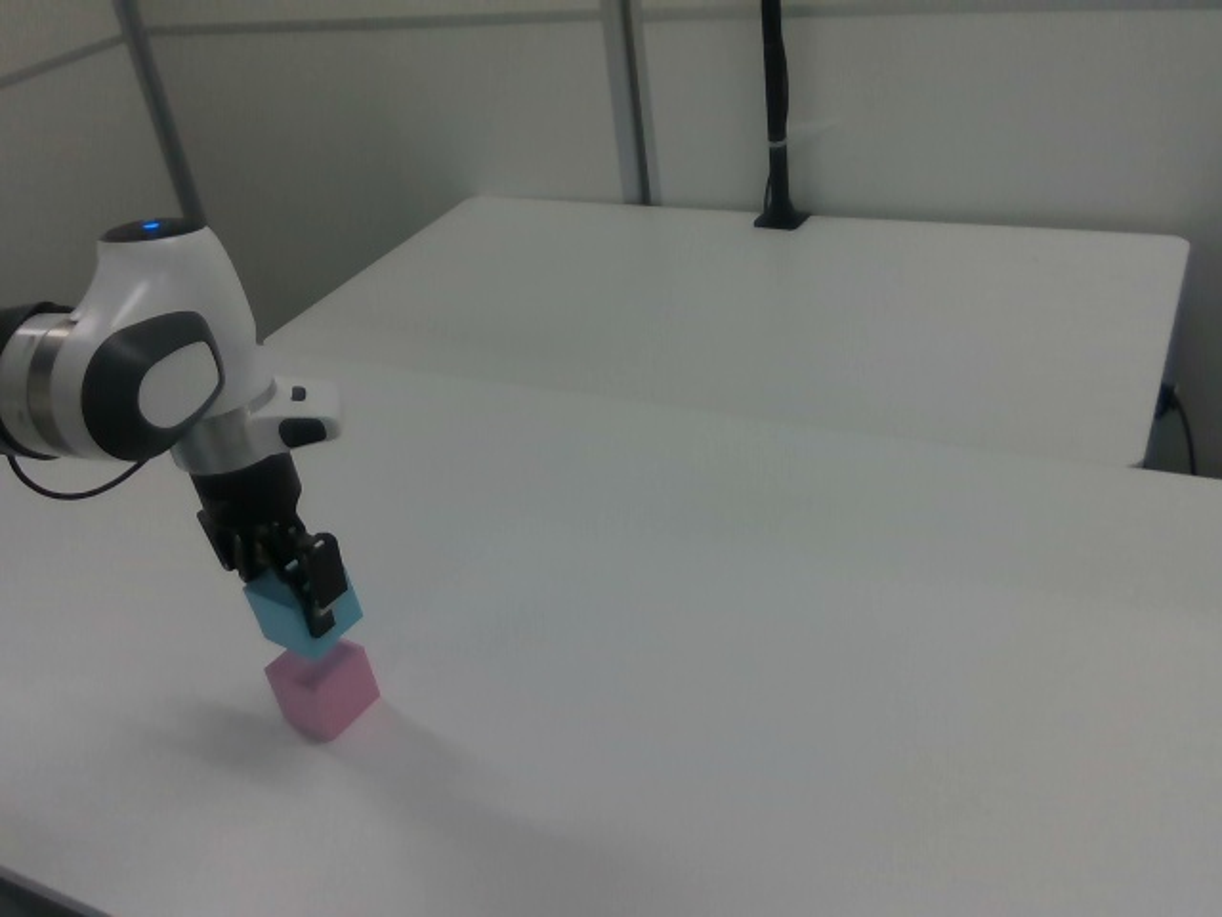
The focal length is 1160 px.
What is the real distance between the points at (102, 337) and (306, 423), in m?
0.17
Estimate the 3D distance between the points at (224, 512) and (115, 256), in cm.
21.1
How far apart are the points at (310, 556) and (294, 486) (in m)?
0.06
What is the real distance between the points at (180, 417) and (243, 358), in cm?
8.9
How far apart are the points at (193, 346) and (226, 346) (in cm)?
5.1
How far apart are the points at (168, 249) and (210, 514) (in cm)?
21.7
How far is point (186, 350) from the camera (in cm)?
75.5
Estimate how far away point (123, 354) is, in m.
0.72
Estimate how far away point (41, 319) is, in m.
0.75
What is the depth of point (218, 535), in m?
0.96
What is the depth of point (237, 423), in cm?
83.7
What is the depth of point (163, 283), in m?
0.76
